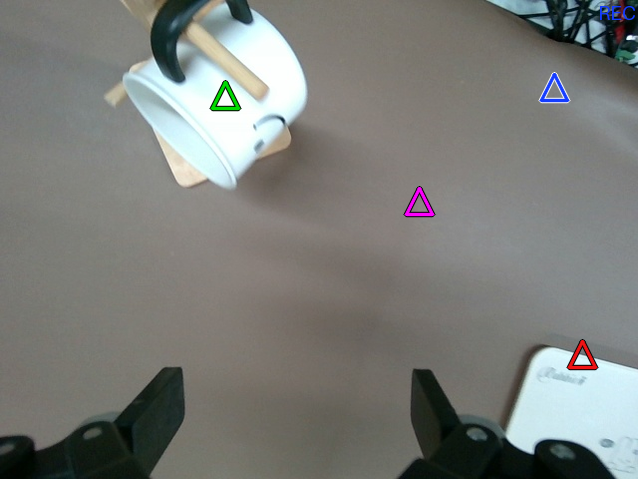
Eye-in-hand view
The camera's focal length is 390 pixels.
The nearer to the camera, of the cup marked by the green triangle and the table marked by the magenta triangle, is the cup.
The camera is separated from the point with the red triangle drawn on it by 0.634 m.
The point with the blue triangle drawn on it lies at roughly 0.573 m from the camera.
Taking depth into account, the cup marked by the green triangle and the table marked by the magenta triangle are 0.388 m apart.
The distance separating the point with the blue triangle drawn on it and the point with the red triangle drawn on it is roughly 0.430 m.
